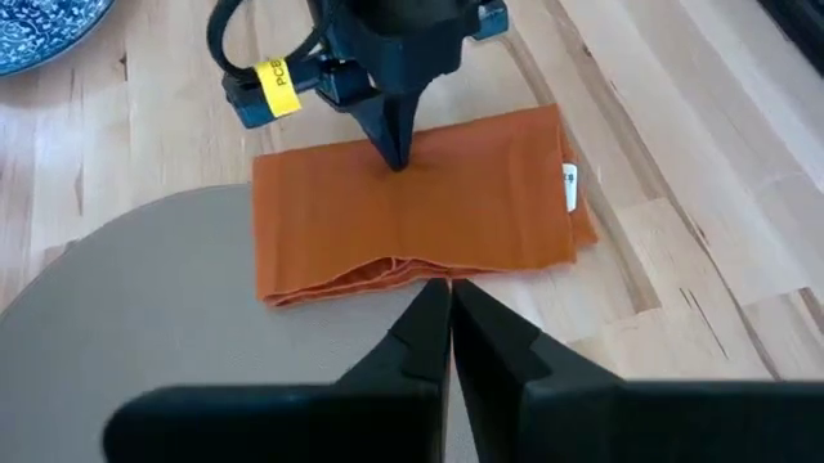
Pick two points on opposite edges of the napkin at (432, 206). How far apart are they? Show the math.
Physical span ≈ 22.3 cm
Edges: (254, 238), (562, 183)
Apparent span = √((562 − 254)² + (238 − 183)²) = 313 px
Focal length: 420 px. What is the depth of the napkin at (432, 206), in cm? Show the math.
Depth = focal length × physical span ÷ apparent span = 420 × 22.3 ÷ 313 = 29.9 cm
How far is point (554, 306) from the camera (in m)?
0.28
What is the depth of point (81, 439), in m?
0.28
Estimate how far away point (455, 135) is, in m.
0.32
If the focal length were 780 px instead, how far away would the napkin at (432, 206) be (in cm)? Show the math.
Depth = focal length × physical span ÷ apparent span = 780 × 22.3 ÷ 313 = 55.6 cm
